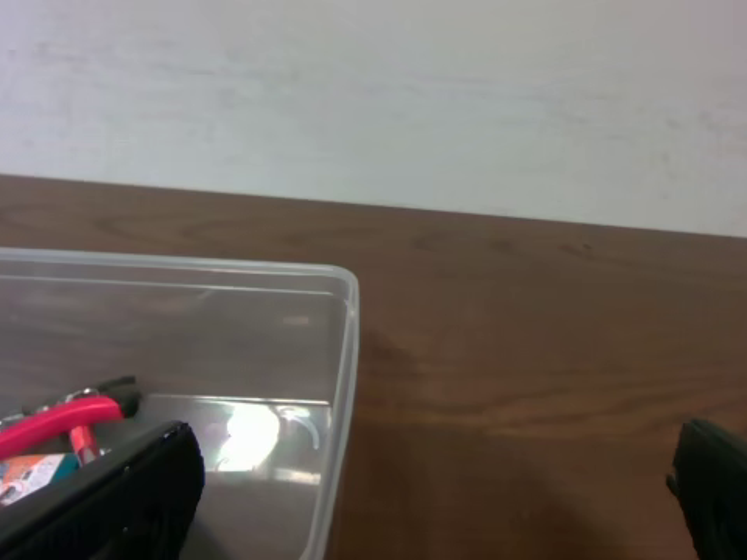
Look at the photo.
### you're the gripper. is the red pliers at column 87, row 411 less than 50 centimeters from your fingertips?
Yes.

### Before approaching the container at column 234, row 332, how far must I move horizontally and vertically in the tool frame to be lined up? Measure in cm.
left 11.6; down 8.2

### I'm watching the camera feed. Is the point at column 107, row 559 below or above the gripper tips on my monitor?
Below.

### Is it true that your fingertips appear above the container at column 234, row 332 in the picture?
No.

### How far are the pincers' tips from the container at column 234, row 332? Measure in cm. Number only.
23.4

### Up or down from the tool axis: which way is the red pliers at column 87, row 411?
down

